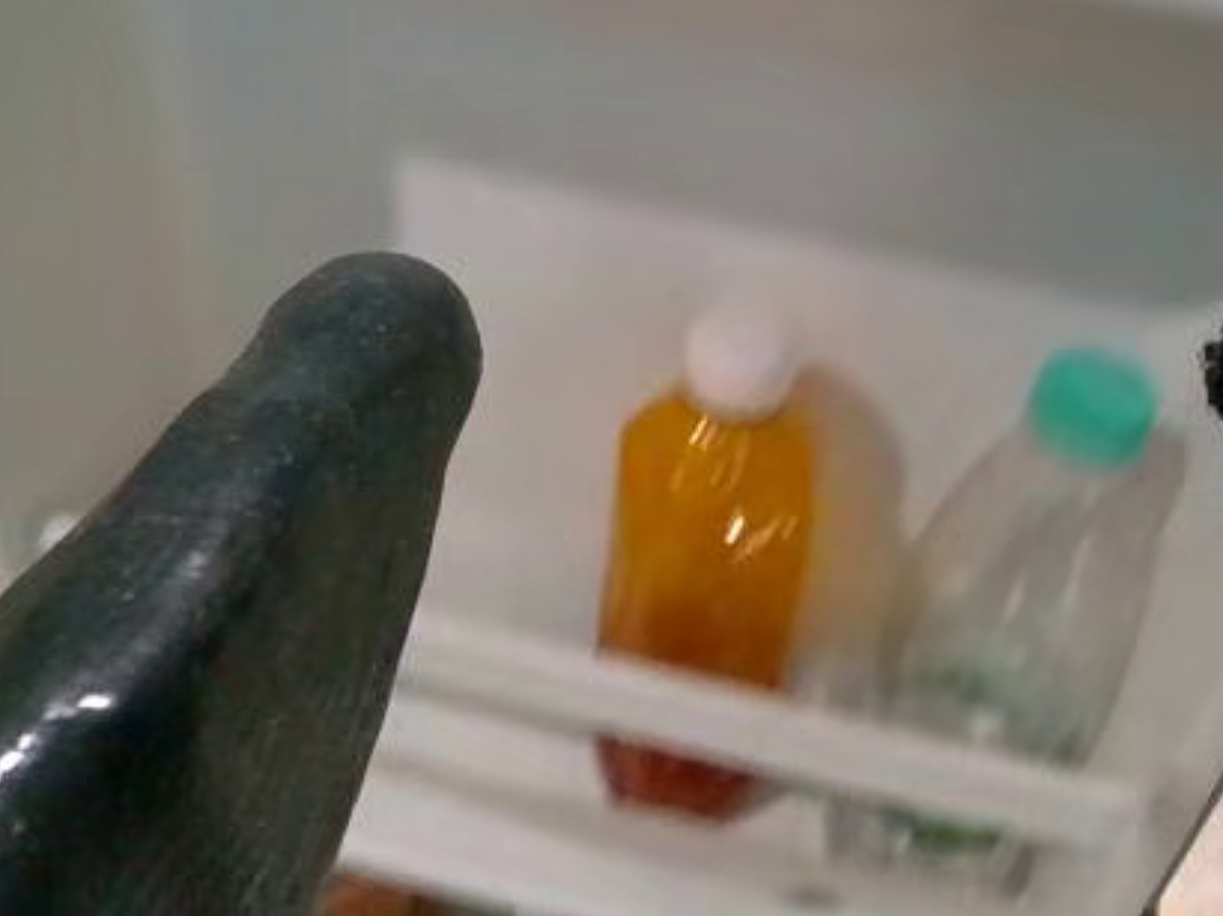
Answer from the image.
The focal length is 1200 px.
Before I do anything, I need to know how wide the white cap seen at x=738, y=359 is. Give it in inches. 1.2 in.
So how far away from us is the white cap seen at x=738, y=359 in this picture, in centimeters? 30.9 cm.
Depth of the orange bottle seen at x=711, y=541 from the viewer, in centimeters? 32.5 cm.
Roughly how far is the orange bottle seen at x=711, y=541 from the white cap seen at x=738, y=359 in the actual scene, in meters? 0.053 m.
